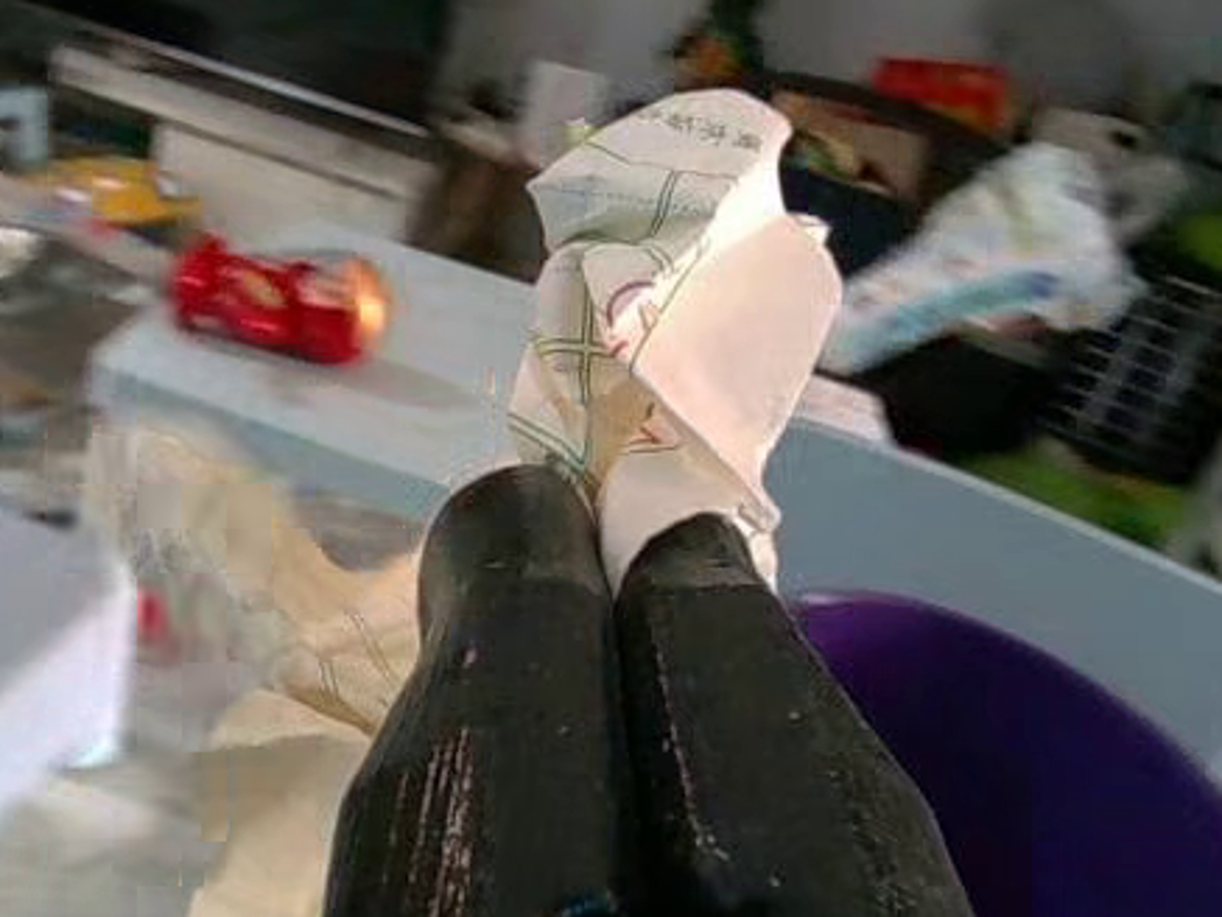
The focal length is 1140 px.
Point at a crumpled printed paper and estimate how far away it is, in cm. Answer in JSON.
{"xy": [678, 303], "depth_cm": 10.7}
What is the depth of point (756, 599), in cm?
7.8
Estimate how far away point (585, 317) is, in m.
0.109
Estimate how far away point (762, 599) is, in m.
0.079
